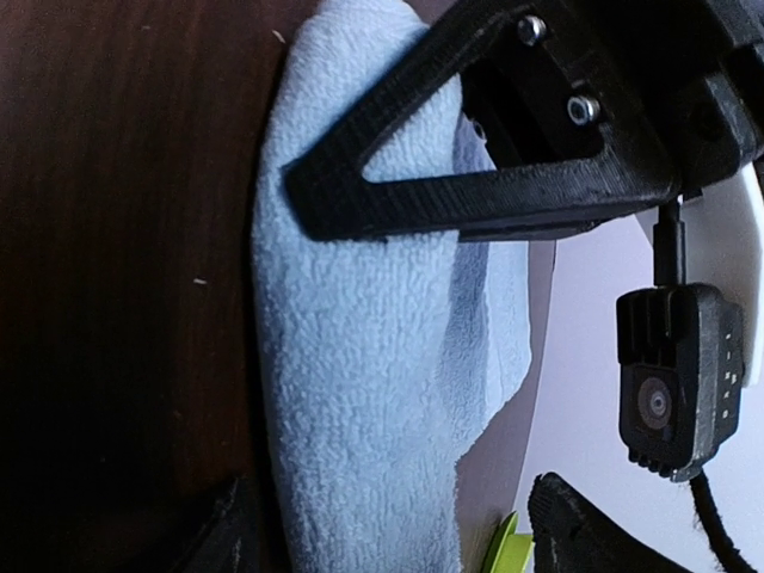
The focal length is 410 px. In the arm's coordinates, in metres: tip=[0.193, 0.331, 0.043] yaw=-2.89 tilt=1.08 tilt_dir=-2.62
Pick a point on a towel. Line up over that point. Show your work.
Towel: at (396, 339)
Spot straight below the gripper: (394, 500)
Gap right in the image ≈ -0.002 m
Gap up in the image ≈ 0.044 m
Image right, in the arm's axes = (cos(yaw), sin(yaw)) = (cos(-2.89), sin(-2.89)) = (-0.969, -0.249)
Image up, in the arm's axes = (-sin(yaw), cos(yaw)) = (0.249, -0.969)
Move = gap right · image right + gap up · image up = -0.002 · (-0.969, -0.249) + 0.044 · (0.249, -0.969) = (0.013, -0.042) m
New position = tip + move = (0.193, 0.331) + (0.013, -0.042) = (0.206, 0.289) m
Distance to move = √(0.013² + (-0.042)²) = 0.044 m
Already lined up (within 0.02 m)? 0.044 ≥ 0.02, so no
